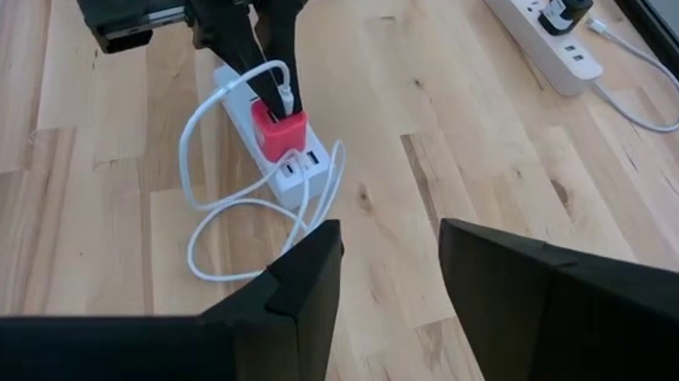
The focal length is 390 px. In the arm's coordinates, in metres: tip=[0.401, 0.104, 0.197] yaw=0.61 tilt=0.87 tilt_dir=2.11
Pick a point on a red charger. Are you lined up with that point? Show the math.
Red charger: at (281, 134)
Where the gripper would land if it went straight down: (341, 327)
Offset right in the image ≈ -0.049 m
Offset up in the image ≈ 0.118 m
Image right, in the arm's axes = (cos(yaw), sin(yaw)) = (cos(0.61), sin(0.61)) = (0.820, 0.573)
Image up, in the arm's axes = (-sin(yaw), cos(yaw)) = (-0.573, 0.820)
Move = offset right * image right + offset up * image up = -0.049 * (0.820, 0.573) + 0.118 * (-0.573, 0.820) = (-0.108, 0.069) m
Goal = tip + move = (0.401, 0.104) + (-0.108, 0.069) = (0.293, 0.173) m
Distance to move = sqrt((-0.108)^2 + 0.069^2) = 0.128 m
Lined up (within 0.02 m)? 0.128 >= 0.02, so no
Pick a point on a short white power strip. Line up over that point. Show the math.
Short white power strip: at (562, 58)
Where the gripper would land if it went straight down: (341, 327)
Offset right in the image ≈ 0.226 m
Offset up in the image ≈ 0.261 m
Image right, in the arm's axes = (cos(yaw), sin(yaw)) = (cos(0.61), sin(0.61)) = (0.820, 0.573)
Image up, in the arm's axes = (-sin(yaw), cos(yaw)) = (-0.573, 0.820)
Move = offset right * image right + offset up * image up = 0.226 * (0.820, 0.573) + 0.261 * (-0.573, 0.820) = (0.036, 0.344) m
Goal = tip + move = (0.401, 0.104) + (0.036, 0.344) = (0.437, 0.448) m
Distance to move = sqrt(0.036^2 + 0.344^2) = 0.346 m
Already lined up (within 0.02 m)? 0.346 >= 0.02, so no
